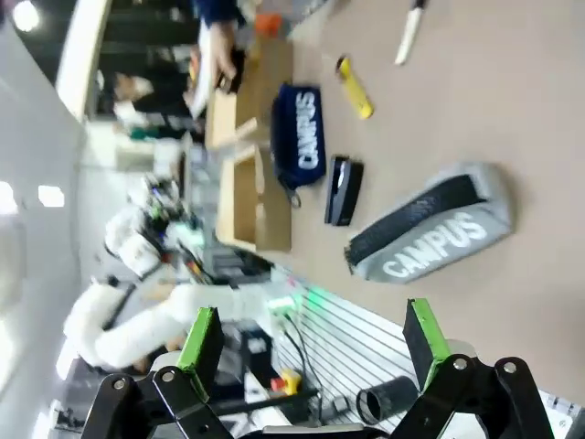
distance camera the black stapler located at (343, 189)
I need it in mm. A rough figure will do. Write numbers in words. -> five hundred twenty-one millimetres
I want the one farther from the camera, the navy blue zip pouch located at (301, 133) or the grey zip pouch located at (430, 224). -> the navy blue zip pouch
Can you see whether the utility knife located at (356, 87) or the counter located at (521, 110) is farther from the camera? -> the utility knife
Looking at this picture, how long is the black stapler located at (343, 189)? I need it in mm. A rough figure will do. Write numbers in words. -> one hundred thirteen millimetres
